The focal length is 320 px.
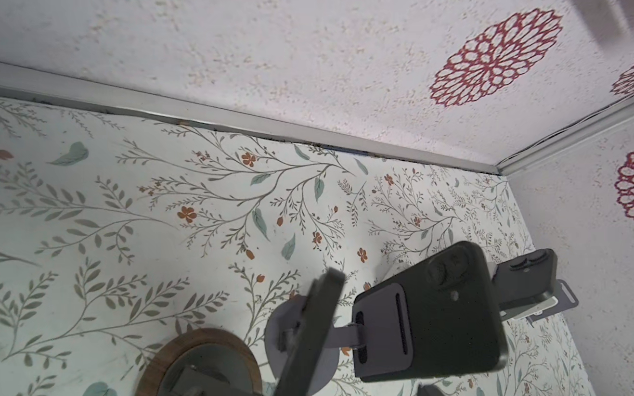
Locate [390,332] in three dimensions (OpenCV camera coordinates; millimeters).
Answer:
(56, 97, 242)

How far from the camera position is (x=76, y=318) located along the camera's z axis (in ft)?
0.69

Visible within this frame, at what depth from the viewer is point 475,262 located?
0.19 metres

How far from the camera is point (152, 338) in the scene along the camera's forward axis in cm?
23.1

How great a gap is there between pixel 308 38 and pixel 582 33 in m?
0.40

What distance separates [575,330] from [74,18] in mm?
1038

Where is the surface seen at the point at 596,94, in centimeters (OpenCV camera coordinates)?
(55.0, -18.9, 64.8)

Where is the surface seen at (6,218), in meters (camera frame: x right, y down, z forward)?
(-0.203, 0.013, 0.211)

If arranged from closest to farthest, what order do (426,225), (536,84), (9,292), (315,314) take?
(315,314) → (9,292) → (426,225) → (536,84)

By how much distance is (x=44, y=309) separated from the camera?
0.20 m

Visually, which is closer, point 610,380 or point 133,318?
point 133,318

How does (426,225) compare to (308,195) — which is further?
(426,225)

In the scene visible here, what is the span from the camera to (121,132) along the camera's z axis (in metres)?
0.28

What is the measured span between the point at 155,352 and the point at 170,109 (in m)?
0.22

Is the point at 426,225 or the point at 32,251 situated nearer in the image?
the point at 32,251

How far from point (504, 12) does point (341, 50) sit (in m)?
0.19

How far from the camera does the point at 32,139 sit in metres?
0.24

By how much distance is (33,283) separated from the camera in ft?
0.67

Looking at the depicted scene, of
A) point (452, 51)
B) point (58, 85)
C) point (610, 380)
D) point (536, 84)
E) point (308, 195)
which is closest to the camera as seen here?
point (58, 85)

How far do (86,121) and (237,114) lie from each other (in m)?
0.15

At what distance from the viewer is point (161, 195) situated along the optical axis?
0.912ft

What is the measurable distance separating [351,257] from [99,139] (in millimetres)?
271

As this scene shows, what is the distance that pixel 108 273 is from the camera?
0.23 m
